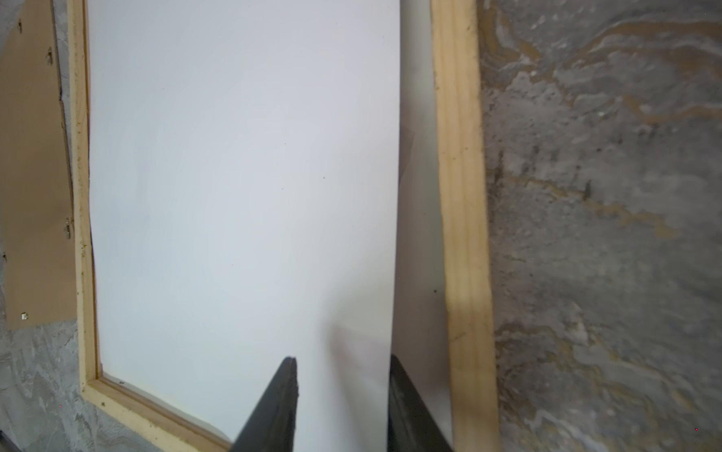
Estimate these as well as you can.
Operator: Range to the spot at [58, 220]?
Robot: 0.294 metres.
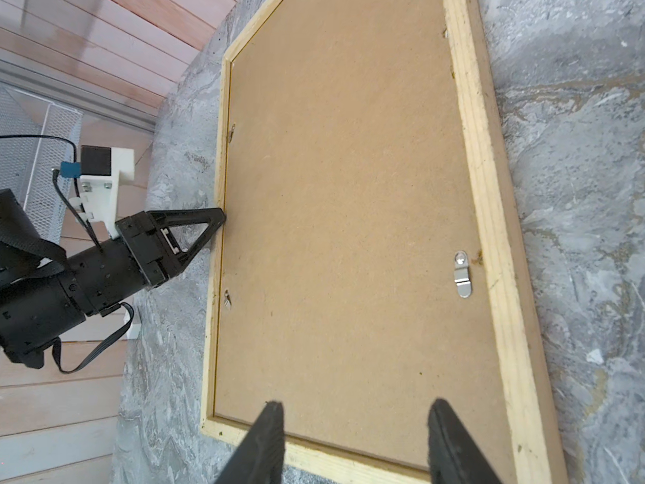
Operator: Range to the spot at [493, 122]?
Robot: 0.176 metres.
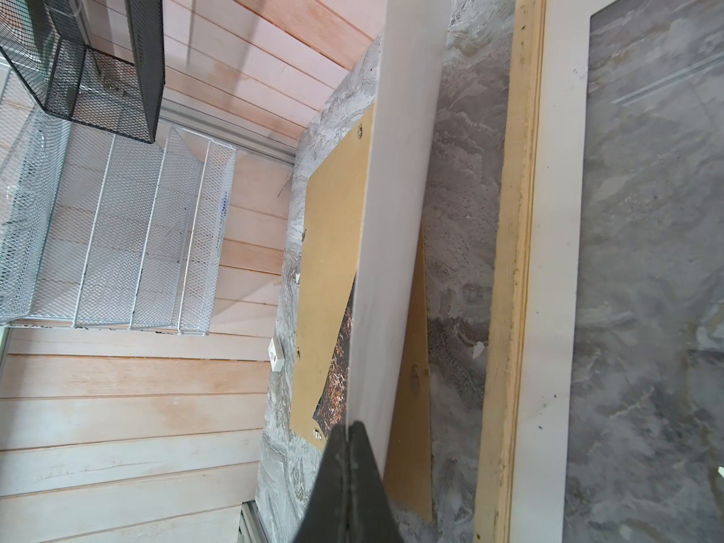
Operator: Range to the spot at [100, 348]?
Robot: 0.526 metres.
